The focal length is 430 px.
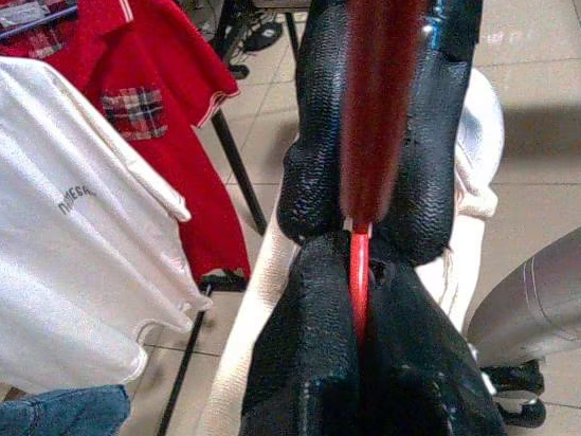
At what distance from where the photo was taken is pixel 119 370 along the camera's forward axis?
69.4 centimetres

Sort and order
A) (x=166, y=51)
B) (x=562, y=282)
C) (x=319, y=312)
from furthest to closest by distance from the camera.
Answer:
(x=166, y=51), (x=562, y=282), (x=319, y=312)

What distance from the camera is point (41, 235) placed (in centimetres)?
54.1

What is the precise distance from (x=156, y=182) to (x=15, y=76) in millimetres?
194

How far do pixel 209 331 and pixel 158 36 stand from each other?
685mm

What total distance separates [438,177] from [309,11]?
2.28 inches

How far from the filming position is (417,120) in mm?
97

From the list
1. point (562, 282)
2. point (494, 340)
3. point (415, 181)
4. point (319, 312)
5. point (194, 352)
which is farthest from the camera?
point (194, 352)

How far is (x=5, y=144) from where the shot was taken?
47.3cm

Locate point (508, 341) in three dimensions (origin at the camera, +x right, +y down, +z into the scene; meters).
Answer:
(0.251, 0.143, 0.475)

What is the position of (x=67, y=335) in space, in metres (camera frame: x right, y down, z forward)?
(-0.317, 0.168, 0.609)

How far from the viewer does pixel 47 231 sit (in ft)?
1.777

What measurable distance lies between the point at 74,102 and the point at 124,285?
0.273 metres

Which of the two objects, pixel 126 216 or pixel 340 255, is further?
pixel 126 216

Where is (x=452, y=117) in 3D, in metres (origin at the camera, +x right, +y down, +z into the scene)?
(0.036, -0.022, 0.092)

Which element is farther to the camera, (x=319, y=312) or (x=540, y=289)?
(x=540, y=289)

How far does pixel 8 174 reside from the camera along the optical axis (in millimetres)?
486

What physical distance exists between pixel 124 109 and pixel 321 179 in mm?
633

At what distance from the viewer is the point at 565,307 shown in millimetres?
380

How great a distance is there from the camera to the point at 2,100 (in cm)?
45.4

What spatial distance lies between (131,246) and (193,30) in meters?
0.335

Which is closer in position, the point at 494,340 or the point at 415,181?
the point at 415,181

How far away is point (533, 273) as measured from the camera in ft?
1.360
